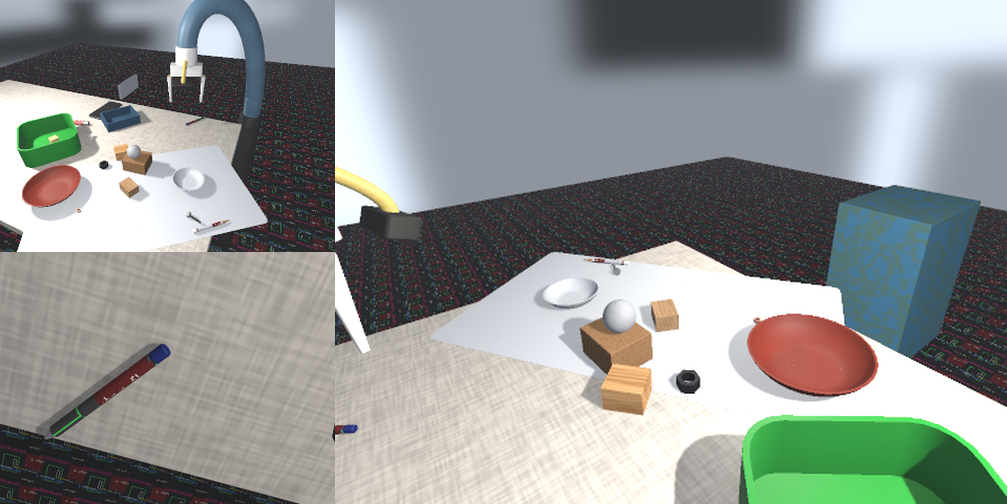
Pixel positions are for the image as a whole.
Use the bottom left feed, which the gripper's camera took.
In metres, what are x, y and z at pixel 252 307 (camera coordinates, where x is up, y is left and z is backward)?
(0.041, -0.050, -0.205)

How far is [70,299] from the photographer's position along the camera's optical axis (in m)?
0.211

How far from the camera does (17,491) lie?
5.115ft

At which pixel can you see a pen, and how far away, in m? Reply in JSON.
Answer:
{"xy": [109, 391], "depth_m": 0.228}

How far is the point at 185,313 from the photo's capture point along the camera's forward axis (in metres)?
0.210

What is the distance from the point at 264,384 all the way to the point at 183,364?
2.14 inches

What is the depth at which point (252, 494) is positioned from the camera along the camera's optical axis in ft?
4.909

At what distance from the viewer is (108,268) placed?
0.201 m

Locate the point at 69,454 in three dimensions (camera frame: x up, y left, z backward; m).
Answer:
(-0.292, 0.376, -1.454)

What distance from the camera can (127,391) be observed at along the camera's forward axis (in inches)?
9.33

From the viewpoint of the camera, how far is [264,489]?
0.269 meters

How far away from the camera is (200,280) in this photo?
20.0cm
